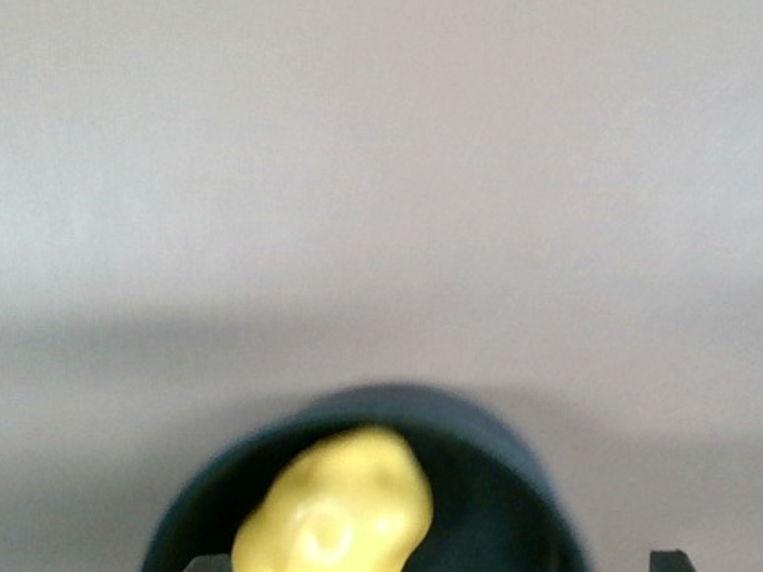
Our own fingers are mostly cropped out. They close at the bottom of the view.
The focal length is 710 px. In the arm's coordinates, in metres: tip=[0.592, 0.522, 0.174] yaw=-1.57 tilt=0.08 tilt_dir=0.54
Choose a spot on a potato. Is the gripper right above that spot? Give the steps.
Potato: at (332, 527)
Going straight down, the gripper lands at: (473, 435)
Gap right in the image ~ -0.052 m
Gap up in the image ~ -0.028 m
Image right, in the arm's axes = (cos(yaw), sin(yaw)) = (cos(-1.57), sin(-1.57)) = (0.001, -1.000)
Image up, in the arm's axes = (-sin(yaw), cos(yaw)) = (1.000, 0.001)
Move = gap right * image right + gap up * image up = -0.052 * (0.001, -1.000) + (-0.028) * (1.000, 0.001) = (-0.028, 0.052) m
Target = tip + move = (0.592, 0.522) + (-0.028, 0.052) = (0.564, 0.574) m
Distance to move = sqrt((-0.028)**2 + 0.052**2) = 0.059 m
Lined up (within 0.02 m)? 0.059 >= 0.02, so no
